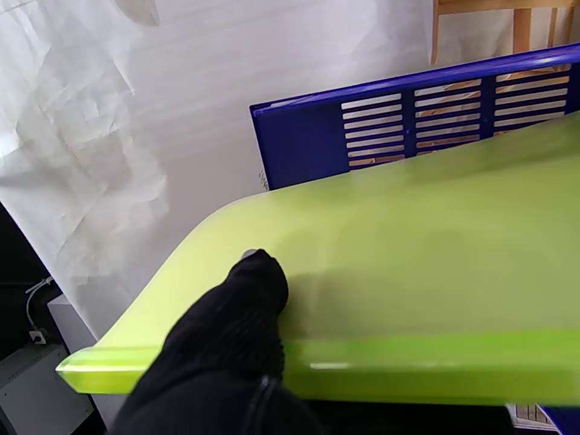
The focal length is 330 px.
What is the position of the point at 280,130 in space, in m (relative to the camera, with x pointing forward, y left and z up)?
(0.281, 0.008, 0.072)

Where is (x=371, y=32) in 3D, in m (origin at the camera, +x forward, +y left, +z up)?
(0.527, -0.129, 0.291)

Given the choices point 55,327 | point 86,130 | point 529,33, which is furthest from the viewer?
point 55,327

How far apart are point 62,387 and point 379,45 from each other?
2.509 metres

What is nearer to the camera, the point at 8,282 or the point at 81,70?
the point at 81,70

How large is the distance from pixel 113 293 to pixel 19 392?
1.597 m

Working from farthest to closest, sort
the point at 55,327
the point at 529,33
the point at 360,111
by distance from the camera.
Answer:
1. the point at 55,327
2. the point at 529,33
3. the point at 360,111

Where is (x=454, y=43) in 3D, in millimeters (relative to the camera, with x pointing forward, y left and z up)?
(517, -259, 272)

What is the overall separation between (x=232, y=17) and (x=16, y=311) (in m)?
2.448

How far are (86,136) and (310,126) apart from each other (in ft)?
1.777

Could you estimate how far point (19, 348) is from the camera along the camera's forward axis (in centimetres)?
212.4

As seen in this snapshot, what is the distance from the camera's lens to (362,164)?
28.3cm

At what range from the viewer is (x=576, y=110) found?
21.9 cm

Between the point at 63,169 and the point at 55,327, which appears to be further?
the point at 55,327

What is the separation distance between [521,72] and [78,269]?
3.074 ft

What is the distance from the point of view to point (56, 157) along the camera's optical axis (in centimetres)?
66.6

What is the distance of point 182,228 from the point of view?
738 millimetres

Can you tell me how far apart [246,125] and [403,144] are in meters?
0.422

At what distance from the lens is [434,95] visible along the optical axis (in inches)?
9.28

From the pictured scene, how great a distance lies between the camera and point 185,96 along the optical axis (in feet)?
1.966

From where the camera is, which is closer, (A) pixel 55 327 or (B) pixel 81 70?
(B) pixel 81 70

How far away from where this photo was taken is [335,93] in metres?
0.250

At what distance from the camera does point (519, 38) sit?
497 mm
